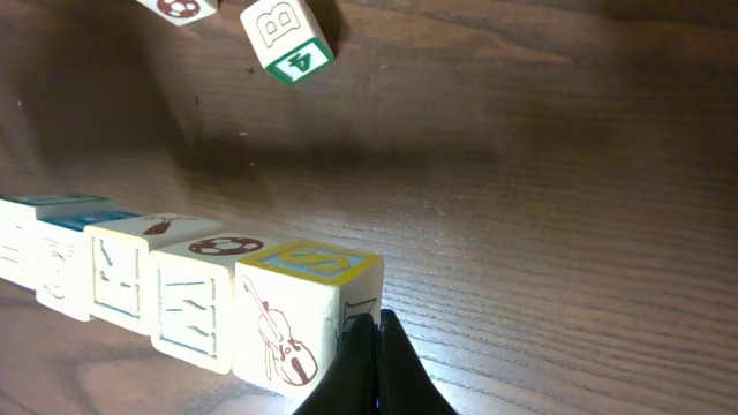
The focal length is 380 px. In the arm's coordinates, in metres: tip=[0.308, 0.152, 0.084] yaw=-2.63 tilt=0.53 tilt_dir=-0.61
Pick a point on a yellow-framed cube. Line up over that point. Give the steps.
Yellow-framed cube: pixel (293, 311)
Going straight down, the gripper lands at: (412, 284)
Error right in the image ≈ -0.012 m
Error up in the image ≈ 0.010 m (as if seen from straight overhead; perspective puts the point's pixel below the landing spot)
Image right, in the arm's axes = (cos(yaw), sin(yaw)) = (cos(-2.63), sin(-2.63)) = (-0.872, -0.490)
Image up, in the arm's axes = (-sin(yaw), cos(yaw)) = (0.490, -0.872)
Move = error right × image right + error up × image up = -0.012 × (-0.872, -0.490) + 0.010 × (0.490, -0.872) = (0.015, -0.003) m
Target = tip + move = (0.308, 0.152) + (0.015, -0.003) = (0.323, 0.149) m
Distance to move = √(0.015² + (-0.003)²) = 0.015 m
Lined up to begin with (within 0.02 m)? 0.015 < 0.02, so yes
